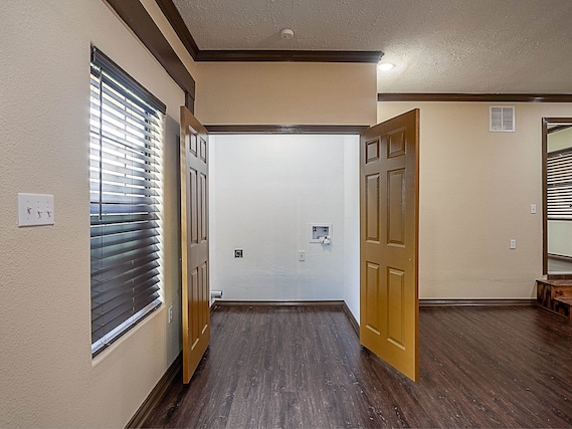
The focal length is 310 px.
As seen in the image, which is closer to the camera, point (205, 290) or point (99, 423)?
point (99, 423)

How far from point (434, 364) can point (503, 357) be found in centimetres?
63

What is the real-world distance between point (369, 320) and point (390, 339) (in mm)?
299

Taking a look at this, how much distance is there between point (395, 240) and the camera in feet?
7.93

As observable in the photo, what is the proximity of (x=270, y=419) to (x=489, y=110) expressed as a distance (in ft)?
13.6

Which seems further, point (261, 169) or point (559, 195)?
point (559, 195)

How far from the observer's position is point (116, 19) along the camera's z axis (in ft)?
4.98

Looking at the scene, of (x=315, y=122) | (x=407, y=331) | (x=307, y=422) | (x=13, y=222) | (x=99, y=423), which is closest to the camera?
(x=13, y=222)

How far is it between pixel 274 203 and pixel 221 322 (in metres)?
1.57

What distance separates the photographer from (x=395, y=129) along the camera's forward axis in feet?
7.82

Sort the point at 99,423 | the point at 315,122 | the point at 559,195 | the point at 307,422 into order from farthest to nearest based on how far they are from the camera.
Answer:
the point at 559,195 → the point at 315,122 → the point at 307,422 → the point at 99,423

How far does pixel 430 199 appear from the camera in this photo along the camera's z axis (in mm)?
3851

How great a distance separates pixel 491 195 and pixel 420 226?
3.24 feet

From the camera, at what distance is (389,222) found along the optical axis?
2478 millimetres

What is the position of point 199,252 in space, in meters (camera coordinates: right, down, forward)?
(-0.69, 0.30, 2.48)

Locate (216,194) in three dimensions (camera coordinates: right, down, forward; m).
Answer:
(-0.90, -0.26, 4.03)

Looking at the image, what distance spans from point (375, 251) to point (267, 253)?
5.68 feet

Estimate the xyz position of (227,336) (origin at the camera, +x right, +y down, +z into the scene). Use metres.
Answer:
(-0.57, 1.20, 3.06)

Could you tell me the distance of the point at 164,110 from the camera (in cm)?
209

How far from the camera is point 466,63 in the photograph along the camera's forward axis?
2974 millimetres

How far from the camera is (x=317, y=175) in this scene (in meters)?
4.03

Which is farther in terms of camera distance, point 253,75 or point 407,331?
point 253,75

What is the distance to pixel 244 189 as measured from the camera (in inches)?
159
